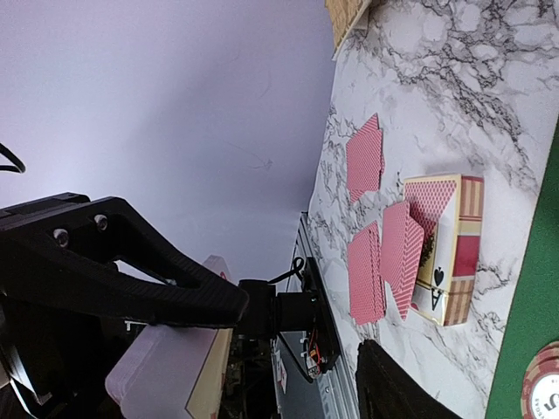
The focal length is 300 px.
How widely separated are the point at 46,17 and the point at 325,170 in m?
0.56

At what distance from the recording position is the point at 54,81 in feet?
1.32

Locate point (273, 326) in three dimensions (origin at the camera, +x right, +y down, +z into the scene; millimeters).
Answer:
(2, 174, 416)

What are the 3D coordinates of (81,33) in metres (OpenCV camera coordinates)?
(-0.317, -0.290, 0.374)

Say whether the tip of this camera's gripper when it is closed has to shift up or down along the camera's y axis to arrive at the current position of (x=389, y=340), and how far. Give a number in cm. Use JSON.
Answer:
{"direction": "down", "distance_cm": 6.9}

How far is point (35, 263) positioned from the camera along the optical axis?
0.215 feet

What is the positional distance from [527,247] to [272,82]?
443 mm

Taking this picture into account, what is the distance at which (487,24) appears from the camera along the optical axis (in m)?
0.13

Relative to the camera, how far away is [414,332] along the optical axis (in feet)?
0.67

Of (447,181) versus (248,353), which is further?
(248,353)

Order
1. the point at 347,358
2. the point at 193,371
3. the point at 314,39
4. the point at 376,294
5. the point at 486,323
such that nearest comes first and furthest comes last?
the point at 193,371 → the point at 486,323 → the point at 376,294 → the point at 347,358 → the point at 314,39

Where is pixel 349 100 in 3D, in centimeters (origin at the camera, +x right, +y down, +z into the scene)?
(10.3, -14.1, 37.4)

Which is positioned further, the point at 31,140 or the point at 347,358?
the point at 31,140

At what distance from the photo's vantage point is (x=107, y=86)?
0.43 meters

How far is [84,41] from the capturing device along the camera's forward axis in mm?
382

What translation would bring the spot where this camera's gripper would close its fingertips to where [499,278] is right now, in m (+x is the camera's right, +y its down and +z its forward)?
(0.124, -0.013, 0.037)

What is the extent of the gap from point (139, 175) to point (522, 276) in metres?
0.57

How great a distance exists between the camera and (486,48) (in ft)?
0.44

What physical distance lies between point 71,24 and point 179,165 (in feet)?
1.08

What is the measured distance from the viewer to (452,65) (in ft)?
0.56

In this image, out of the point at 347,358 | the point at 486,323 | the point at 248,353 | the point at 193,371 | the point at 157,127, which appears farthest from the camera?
the point at 248,353

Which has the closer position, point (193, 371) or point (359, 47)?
point (193, 371)

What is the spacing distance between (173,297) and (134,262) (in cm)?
4.0

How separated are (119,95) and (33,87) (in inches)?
7.19

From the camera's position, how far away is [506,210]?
0.13 m

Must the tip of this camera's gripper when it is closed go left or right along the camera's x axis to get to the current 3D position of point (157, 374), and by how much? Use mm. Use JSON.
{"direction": "left", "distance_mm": 30}

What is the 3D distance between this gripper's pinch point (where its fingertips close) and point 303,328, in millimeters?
366
